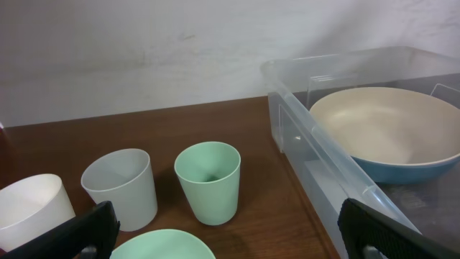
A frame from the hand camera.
(1) Would light from a torch held at the mint-green cup at pixel column 208, row 162 have to travel left or right across the picture to reach the white cup at pixel column 117, row 178?
Solution: left
(2) If this shot were printed on clear film and looked at from the back, would the white cup at pixel column 117, row 178 appear on the right or left of the mint-green cup at pixel column 208, row 162?
Solution: right
